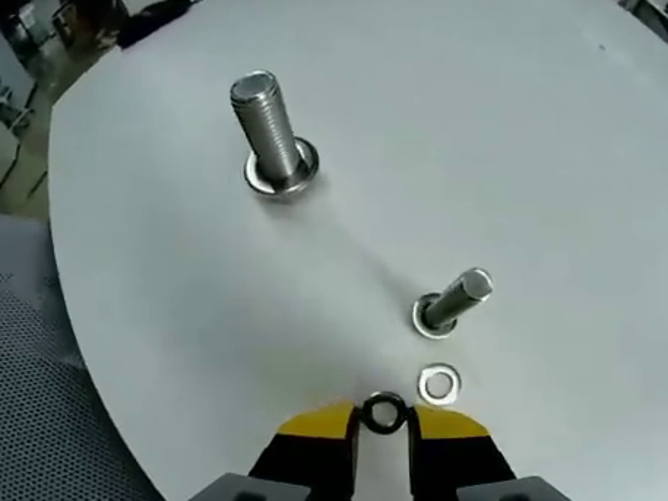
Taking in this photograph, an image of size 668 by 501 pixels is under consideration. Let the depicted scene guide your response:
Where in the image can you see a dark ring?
(383,415)

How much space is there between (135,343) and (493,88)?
28.0 centimetres

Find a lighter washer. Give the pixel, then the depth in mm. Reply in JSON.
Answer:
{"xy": [439, 384], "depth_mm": 118}

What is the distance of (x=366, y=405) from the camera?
0.116 meters

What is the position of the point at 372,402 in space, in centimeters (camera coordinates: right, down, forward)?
(1.5, 6.2, 11.6)

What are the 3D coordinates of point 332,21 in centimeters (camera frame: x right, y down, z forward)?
(-0.9, -21.0, 22.7)

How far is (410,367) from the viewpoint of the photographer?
0.122m

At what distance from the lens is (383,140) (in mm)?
166

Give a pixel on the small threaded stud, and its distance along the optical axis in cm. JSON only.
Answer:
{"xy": [453, 300], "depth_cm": 8.4}

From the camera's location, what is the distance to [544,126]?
0.545ft

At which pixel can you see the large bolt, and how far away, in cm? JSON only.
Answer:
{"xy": [272, 140], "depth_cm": 12.0}

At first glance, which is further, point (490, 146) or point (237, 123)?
point (237, 123)

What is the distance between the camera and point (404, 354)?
0.125 meters

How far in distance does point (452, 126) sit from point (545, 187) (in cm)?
6.7

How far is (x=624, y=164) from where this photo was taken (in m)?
0.152

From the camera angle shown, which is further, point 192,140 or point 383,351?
point 192,140

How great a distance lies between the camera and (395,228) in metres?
0.146

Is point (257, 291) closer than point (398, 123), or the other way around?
point (257, 291)

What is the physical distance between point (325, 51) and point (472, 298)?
21.8cm

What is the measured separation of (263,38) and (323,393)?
0.276m

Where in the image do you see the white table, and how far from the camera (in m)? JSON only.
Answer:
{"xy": [581, 140], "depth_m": 0.161}

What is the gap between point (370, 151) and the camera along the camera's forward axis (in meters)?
0.164
